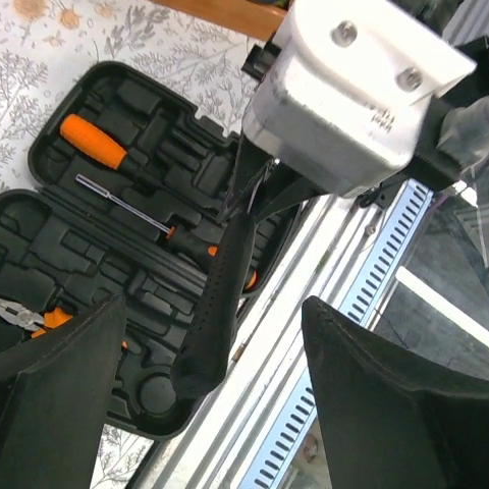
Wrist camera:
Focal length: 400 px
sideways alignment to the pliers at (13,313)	left by 7 inches
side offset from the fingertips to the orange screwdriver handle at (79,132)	left by 5 inches
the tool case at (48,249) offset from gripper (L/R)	left by 6 inches
